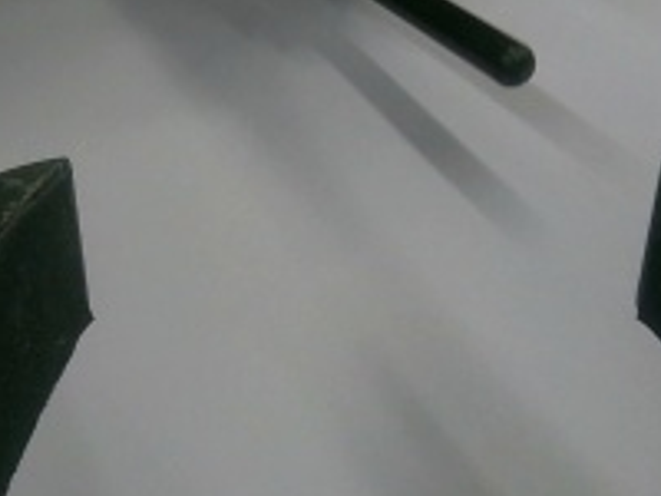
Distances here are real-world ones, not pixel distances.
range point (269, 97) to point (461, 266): 101 mm
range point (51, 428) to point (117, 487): 28 mm
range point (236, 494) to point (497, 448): 61 mm
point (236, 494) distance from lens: 170 mm
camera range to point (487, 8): 266 mm
